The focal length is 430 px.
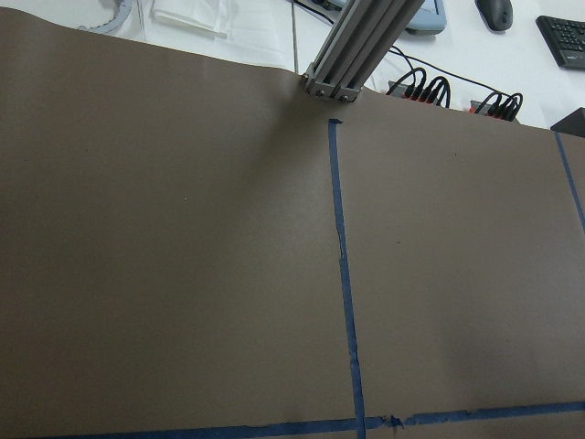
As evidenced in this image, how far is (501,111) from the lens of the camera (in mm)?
732

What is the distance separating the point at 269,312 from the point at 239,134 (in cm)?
19.9

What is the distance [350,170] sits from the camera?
1.673ft

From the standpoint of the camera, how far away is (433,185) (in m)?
0.548

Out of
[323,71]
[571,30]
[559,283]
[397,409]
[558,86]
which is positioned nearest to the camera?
[397,409]

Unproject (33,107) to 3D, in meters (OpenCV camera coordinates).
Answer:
(-0.250, -0.110, 0.408)

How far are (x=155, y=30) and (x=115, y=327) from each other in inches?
17.65

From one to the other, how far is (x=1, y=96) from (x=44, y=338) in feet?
0.771

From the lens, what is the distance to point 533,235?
1.886ft

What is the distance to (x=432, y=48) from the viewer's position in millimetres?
823

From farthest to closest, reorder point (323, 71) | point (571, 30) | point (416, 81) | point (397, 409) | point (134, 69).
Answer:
point (571, 30), point (416, 81), point (323, 71), point (134, 69), point (397, 409)

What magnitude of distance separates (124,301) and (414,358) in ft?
0.962

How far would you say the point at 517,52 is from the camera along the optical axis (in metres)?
0.921

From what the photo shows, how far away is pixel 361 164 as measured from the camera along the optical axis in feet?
1.707

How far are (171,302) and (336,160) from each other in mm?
251

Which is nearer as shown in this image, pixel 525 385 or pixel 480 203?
pixel 525 385

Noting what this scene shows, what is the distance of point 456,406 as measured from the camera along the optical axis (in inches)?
17.35

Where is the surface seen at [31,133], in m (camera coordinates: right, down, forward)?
(-0.246, -0.083, 0.398)

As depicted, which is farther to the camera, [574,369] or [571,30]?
[571,30]

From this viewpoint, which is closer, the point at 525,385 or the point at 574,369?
the point at 525,385

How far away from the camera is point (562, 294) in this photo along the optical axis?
552 mm

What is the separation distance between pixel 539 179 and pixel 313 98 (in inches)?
14.26

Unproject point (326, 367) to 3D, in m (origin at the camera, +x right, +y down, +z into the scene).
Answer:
(0.033, 0.140, 0.410)
